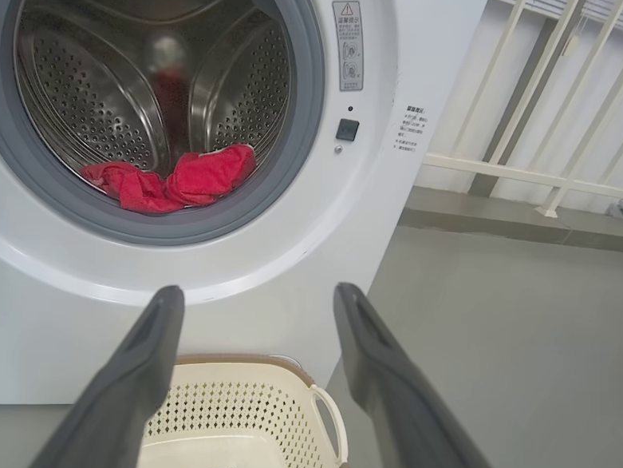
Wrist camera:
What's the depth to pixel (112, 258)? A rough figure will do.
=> Looks like 18 in.
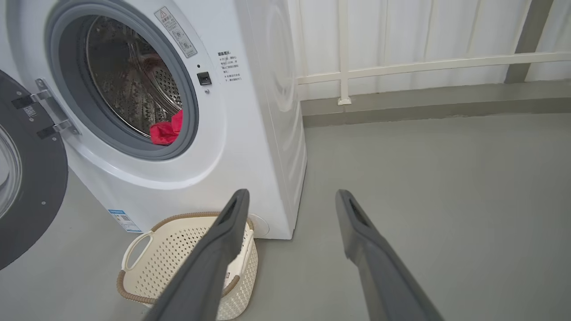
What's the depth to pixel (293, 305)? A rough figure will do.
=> Looks like 21 in.
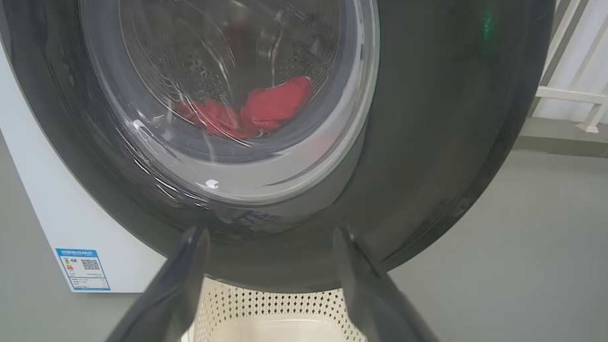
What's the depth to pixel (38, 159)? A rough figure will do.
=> Looks like 17 in.
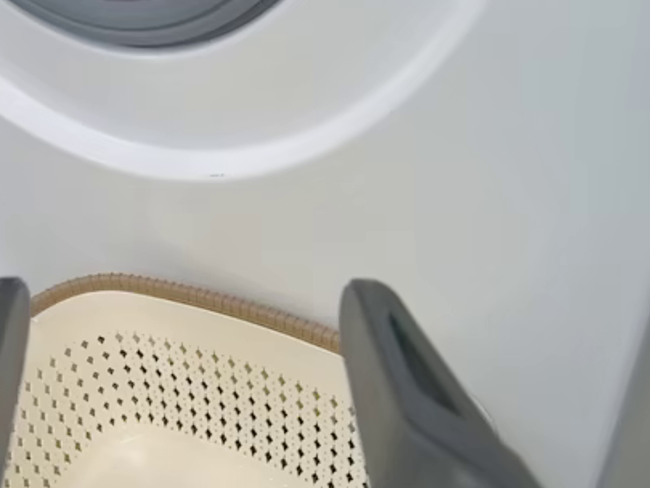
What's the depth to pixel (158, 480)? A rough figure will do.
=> Looks like 23 in.
